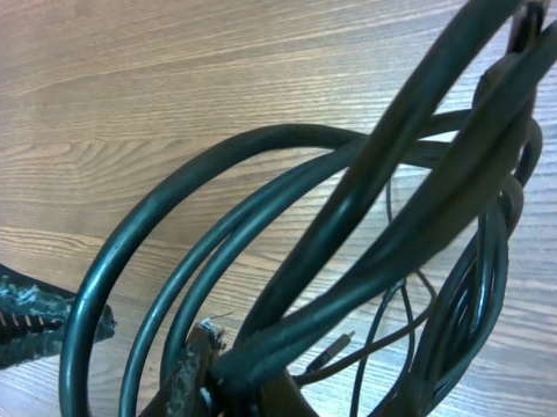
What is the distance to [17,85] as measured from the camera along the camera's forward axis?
52.9cm

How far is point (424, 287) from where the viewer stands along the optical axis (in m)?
0.332

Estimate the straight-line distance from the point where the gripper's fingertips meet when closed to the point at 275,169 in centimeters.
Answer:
29.4

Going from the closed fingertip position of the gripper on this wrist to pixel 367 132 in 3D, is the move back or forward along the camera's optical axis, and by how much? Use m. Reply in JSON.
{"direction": "forward", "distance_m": 0.254}

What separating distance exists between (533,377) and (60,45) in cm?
64.1

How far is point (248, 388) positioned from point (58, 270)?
1.720 ft

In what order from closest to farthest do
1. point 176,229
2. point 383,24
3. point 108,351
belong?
point 383,24 → point 176,229 → point 108,351

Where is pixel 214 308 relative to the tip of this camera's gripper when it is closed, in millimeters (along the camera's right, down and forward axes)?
(-61, 75, 310)

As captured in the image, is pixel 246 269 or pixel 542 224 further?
pixel 246 269

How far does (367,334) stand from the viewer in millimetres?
348

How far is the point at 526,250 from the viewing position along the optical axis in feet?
1.007

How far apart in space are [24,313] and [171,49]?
1.264 ft

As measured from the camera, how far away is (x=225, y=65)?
0.401 meters

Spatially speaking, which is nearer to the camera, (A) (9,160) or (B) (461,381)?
(B) (461,381)

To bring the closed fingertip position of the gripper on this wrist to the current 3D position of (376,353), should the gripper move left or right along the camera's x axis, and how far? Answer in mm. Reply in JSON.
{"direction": "right", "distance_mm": 96}

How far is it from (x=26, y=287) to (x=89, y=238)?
39.8 centimetres

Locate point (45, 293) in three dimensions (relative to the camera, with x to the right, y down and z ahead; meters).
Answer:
(-0.075, 0.027, 0.114)

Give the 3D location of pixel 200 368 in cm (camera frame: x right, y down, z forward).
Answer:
(-1.5, 3.0, 6.8)

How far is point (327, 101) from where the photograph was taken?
0.361 meters

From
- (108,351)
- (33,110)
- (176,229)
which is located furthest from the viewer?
(33,110)

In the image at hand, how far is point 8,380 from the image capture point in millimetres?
536

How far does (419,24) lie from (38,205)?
521 mm

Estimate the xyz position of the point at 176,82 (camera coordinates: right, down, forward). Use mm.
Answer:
(-118, -145, 424)

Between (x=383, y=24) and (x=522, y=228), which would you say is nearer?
(x=522, y=228)

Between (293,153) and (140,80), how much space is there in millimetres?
219

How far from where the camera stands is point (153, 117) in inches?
17.14

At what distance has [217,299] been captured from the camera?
1.322 feet
